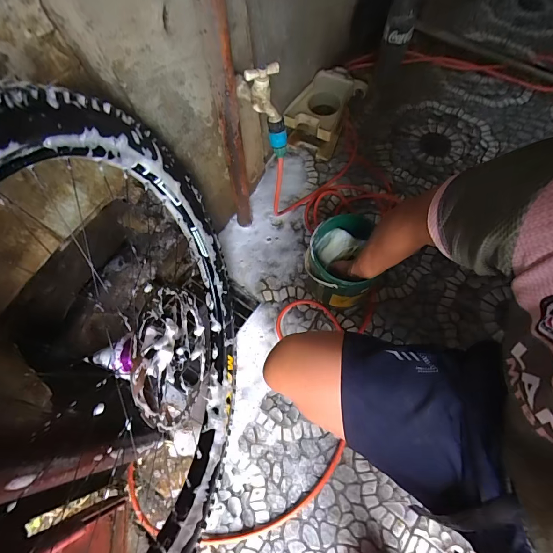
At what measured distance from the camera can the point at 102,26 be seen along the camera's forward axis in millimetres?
413

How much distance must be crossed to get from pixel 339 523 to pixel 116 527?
1.480 ft

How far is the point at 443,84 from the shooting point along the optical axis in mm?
1111

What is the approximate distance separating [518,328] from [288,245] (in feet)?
1.983

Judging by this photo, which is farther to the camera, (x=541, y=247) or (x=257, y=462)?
(x=257, y=462)

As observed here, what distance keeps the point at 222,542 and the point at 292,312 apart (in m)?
0.506

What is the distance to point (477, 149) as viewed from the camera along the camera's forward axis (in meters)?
1.008

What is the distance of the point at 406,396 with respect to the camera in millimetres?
477

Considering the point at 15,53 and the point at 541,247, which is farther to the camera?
the point at 15,53

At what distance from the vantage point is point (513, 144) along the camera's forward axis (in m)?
1.005

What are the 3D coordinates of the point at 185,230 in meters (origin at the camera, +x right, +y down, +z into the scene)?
(-0.186, -0.093, 0.673)

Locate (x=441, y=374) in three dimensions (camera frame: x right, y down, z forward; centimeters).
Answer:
(23.9, 14.3, 47.7)

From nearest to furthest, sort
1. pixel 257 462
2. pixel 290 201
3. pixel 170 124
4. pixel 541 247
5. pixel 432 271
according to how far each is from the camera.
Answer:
pixel 541 247 < pixel 170 124 < pixel 257 462 < pixel 432 271 < pixel 290 201

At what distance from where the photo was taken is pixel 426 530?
664 mm

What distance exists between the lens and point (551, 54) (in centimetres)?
114.1

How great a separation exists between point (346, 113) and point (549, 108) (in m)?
0.624

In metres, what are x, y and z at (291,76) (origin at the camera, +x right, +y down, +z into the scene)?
(0.041, -0.556, 0.918)

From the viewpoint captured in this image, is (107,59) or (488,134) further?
(488,134)

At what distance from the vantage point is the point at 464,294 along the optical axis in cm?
82.9

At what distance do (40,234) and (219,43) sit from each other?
42.4 centimetres

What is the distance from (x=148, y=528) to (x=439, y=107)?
140.2 cm

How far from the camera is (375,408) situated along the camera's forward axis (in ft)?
1.576

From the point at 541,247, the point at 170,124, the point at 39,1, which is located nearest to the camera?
the point at 541,247
